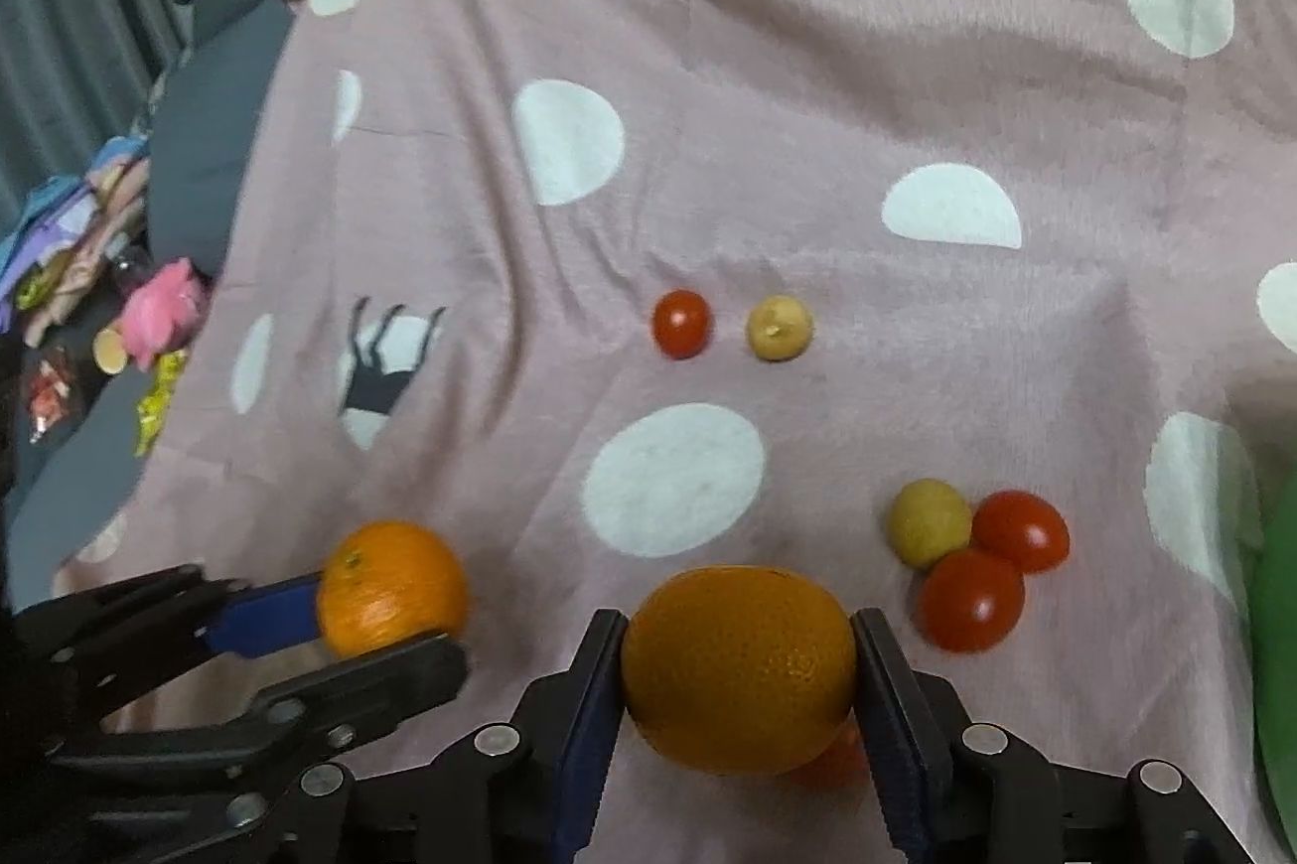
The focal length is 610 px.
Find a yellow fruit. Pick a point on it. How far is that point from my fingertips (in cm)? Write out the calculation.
Where the fingertips would meet: at (744, 634), depth ~ 12.9 cm
Yellow fruit: at (778, 327), depth ~ 23.9 cm
Ahead = object depth - fingertip depth = 23.9 - 12.9 = 11.0 cm
Right of the fingertips ~ 1.4 cm
Down from the fingertips ~ -9.2 cm
Straight-line distance = sqrt(ahead**2 + right**2 + down**2) = sqrt(11.0**2 + 1.4**2 + (-9.2)**2) = 14.4 cm
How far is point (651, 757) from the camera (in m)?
0.158
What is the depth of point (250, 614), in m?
0.121
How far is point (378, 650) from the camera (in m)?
0.115
